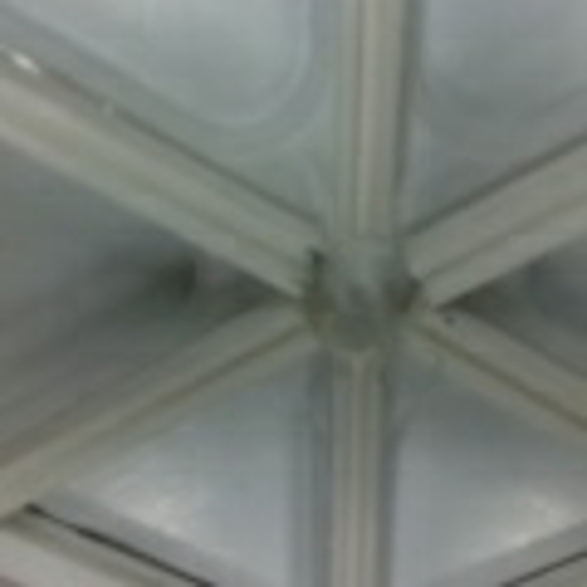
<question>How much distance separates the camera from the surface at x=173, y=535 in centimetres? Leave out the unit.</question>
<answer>14.2</answer>
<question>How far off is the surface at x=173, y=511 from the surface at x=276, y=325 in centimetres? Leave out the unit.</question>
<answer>5.0</answer>
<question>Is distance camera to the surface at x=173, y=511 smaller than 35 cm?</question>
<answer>Yep.</answer>
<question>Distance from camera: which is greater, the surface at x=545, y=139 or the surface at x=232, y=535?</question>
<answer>surface at x=232, y=535</answer>
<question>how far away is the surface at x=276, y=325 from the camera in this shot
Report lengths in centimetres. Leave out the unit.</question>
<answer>11.1</answer>
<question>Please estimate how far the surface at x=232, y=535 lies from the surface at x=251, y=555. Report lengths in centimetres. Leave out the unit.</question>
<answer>0.5</answer>
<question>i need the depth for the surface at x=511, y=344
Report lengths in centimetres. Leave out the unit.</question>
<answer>12.0</answer>
